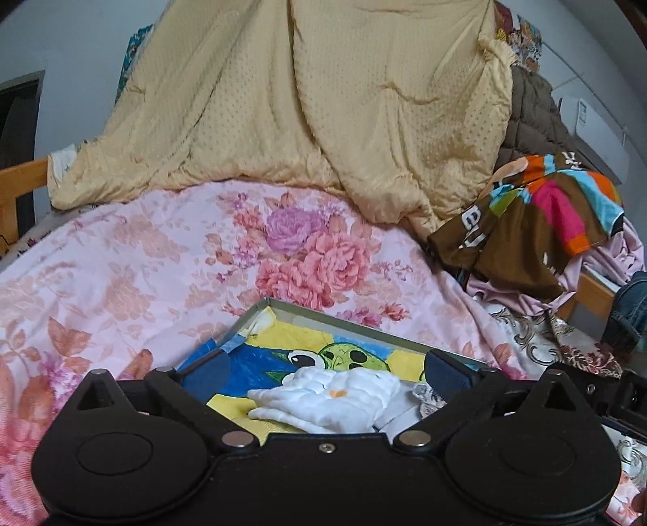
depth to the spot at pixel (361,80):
0.799 metres
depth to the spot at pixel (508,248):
0.532 metres
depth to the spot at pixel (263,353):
0.379 metres
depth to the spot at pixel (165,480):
0.042 metres
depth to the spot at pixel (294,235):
0.601 metres
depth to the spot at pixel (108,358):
0.247 metres
